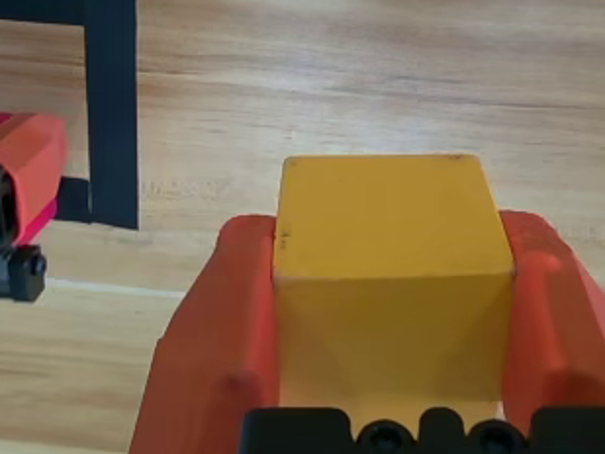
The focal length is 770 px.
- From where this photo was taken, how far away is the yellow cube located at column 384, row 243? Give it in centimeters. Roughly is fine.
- about 13 centimeters
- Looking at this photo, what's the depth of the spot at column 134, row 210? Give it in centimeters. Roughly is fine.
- about 32 centimeters
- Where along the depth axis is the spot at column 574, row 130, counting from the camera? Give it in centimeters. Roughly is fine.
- about 29 centimeters
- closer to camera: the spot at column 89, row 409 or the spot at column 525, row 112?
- the spot at column 525, row 112
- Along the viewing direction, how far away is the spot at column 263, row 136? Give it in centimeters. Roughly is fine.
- about 30 centimeters
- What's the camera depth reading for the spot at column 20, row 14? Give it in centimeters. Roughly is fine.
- about 29 centimeters
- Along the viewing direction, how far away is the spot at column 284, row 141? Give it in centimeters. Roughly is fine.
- about 30 centimeters
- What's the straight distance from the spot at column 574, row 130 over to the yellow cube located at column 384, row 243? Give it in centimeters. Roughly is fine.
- about 18 centimeters
